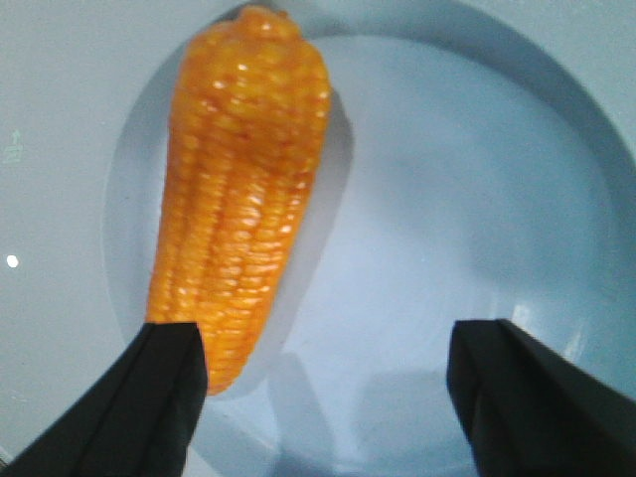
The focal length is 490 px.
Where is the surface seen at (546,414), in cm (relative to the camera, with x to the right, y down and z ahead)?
(3.8, 3.1, 8.1)

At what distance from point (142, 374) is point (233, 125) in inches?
2.61

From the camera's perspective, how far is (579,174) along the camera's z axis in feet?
0.449

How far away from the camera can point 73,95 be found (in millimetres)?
200

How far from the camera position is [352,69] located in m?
0.153

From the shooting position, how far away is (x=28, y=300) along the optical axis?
0.239m

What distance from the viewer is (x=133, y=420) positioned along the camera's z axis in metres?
0.079

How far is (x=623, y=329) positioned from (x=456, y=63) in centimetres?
9.0

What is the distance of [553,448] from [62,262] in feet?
0.701

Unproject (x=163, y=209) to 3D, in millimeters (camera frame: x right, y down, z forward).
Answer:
(-47, -6, 152)

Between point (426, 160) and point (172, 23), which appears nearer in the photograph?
point (426, 160)

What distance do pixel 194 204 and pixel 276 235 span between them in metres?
0.025

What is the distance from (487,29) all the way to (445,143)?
33 mm

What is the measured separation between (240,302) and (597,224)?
10.6cm

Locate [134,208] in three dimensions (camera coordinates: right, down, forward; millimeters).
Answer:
(-73, -8, 200)

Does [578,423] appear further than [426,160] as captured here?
No

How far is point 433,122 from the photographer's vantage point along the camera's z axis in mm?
148

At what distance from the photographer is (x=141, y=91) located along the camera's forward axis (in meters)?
0.187

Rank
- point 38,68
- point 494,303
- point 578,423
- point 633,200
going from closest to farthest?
point 578,423, point 633,200, point 494,303, point 38,68

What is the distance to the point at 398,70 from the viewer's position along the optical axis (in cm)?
14.8

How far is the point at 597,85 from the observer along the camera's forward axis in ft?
0.429

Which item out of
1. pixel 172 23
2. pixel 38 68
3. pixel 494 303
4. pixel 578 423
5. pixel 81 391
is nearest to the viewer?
pixel 578 423

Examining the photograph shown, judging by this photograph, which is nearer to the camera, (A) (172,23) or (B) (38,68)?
(A) (172,23)
